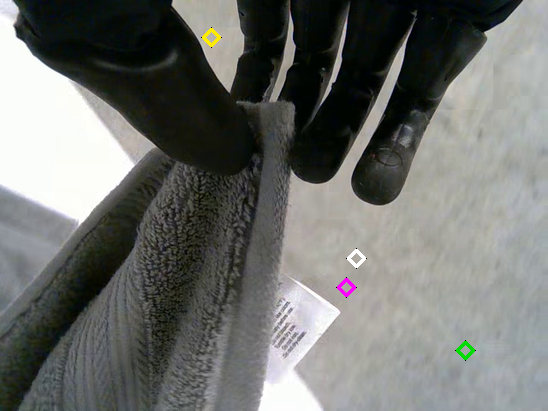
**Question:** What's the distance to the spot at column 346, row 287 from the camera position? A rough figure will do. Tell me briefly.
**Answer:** Estimated at 70 centimetres.

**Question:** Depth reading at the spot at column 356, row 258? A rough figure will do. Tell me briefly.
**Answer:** That's 70 centimetres.

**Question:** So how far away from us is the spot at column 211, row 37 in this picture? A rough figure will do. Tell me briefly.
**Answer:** Looks like 74 centimetres.

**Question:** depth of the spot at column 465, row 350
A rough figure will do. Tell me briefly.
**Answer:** The camera is 65 centimetres from the spot at column 465, row 350.

